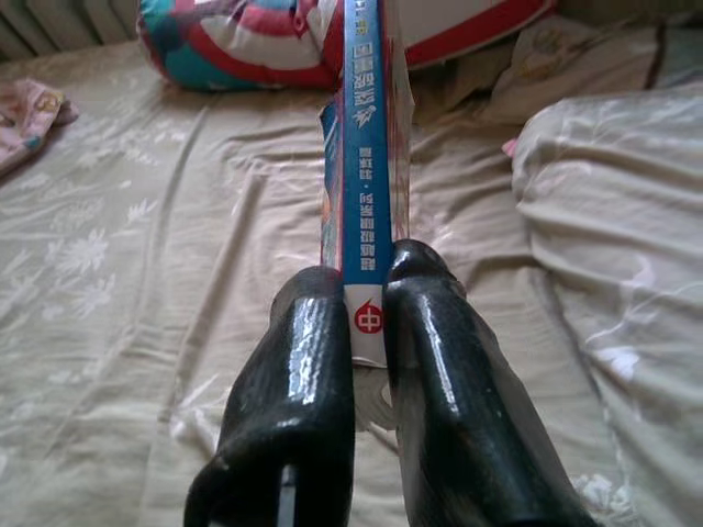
(1) Tell me how far into the scene point column 275, row 26 sits, measured from the camera. No need to be exact. Answer in a sentence.
Solution: From the viewpoint of this photo, point column 275, row 26 is 0.81 meters away.
(2) Length of the straight line joining point column 682, row 457 and point column 569, row 168? No need to be exact. Answer in a sentence.
Solution: The Euclidean distance from point column 682, row 457 to point column 569, row 168 measures 0.28 meters.
(3) Point column 238, row 59 — depth? No need to be exact. Answer in a sentence.
Solution: The distance between the lens and point column 238, row 59 is 0.86 meters.
(4) What's the distance from my viewpoint to point column 338, row 280? No need to be exact. Answer in a sentence.
Solution: By my estimate, point column 338, row 280 is 0.08 meters from the camera.
(5) So how far away from us is point column 181, row 127 in this picture? No need to be exact. Answer in a sentence.
Solution: The distance from the camera to point column 181, row 127 comes out to 0.89 meters.
(6) Check whether the distance from the camera to point column 682, row 457 is below 0.5 meters. Write 1 for yes and 0 for no.
Solution: 1
